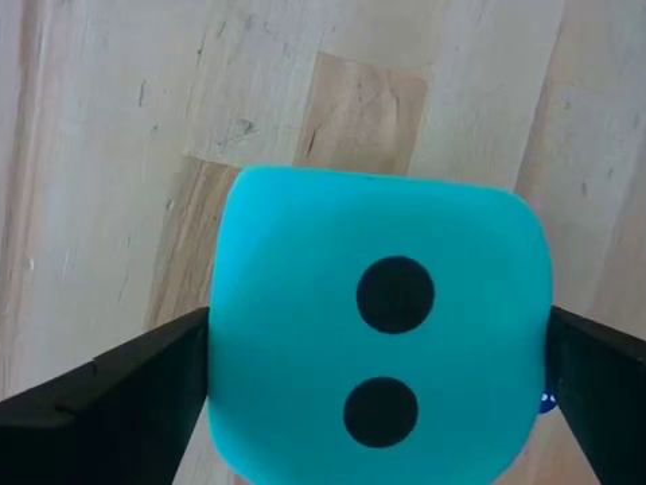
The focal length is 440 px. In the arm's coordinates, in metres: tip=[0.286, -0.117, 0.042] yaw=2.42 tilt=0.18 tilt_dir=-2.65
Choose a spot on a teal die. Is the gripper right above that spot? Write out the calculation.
Teal die: at (378, 342)
Going straight down, the gripper lands at: (379, 322)
Offset right in the picture ≈ -0.002 m
Offset up in the picture ≈ 0.001 m
Picture right, in the arm's axes = (cos(yaw), sin(yaw)) = (cos(2.42), sin(2.42)) = (-0.751, 0.661)
Picture up, in the arm's axes = (-sin(yaw), cos(yaw)) = (-0.661, -0.751)
Move = offset right × picture right + offset up × picture up = -0.002 × (-0.751, 0.661) + 0.001 × (-0.661, -0.751) = (0.001, -0.002) m
New position = tip + move = (0.286, -0.117) + (0.001, -0.002) = (0.287, -0.119) m
Distance to move = √(0.001² + (-0.002)²) = 0.002 m
Lined up (within 0.02 m)? 0.002 < 0.02, so yes
